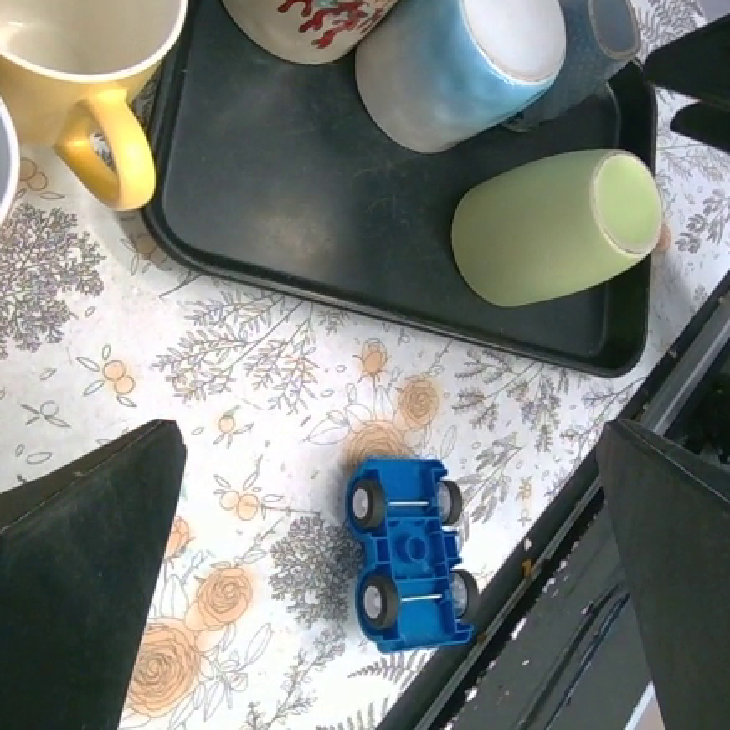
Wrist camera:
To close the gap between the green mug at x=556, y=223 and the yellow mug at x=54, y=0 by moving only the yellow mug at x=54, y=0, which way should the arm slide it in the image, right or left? right
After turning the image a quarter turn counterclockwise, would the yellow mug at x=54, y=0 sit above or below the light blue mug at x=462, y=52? below
